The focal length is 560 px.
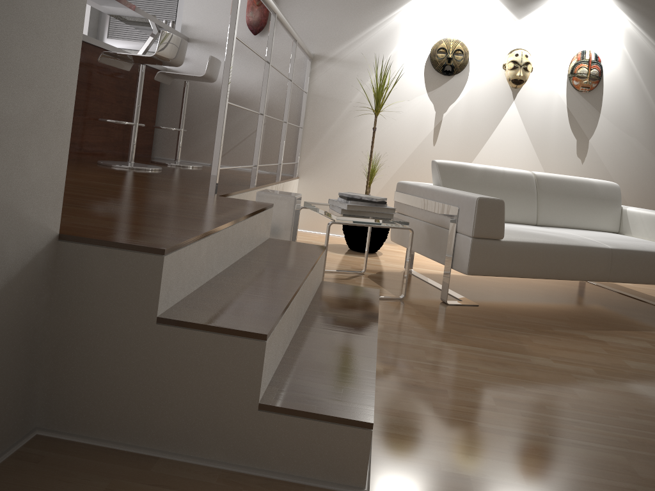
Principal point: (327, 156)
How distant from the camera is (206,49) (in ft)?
15.8

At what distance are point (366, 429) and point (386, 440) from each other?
0.28 meters

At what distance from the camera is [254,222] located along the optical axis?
2.11 meters

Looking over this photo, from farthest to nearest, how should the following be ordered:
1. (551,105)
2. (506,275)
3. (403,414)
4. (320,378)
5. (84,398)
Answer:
(551,105) > (506,275) > (403,414) > (320,378) > (84,398)

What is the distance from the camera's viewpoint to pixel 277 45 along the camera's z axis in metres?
4.76

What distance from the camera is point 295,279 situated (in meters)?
1.74

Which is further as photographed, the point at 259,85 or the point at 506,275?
the point at 259,85

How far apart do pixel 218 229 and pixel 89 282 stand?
44 centimetres

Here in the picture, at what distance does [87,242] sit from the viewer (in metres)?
1.25

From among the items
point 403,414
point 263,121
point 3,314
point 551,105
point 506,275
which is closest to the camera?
point 3,314

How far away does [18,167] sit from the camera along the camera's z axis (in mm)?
1092

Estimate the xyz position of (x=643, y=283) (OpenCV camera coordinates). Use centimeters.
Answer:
(176, 71, 311)

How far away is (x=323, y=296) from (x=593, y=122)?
3.27 metres

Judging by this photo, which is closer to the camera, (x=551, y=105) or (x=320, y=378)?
(x=320, y=378)

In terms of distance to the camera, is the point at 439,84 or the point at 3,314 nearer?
the point at 3,314

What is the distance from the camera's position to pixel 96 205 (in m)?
1.75

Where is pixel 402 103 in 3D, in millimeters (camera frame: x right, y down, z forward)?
(624, -438, 4653)

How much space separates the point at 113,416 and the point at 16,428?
194 millimetres

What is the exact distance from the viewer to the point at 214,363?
4.02 ft

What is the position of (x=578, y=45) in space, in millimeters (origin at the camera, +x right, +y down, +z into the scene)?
(2021, -893, 4508)

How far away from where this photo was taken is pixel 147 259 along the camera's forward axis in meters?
1.24

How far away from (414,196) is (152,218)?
1.98 meters

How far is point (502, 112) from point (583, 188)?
103 centimetres
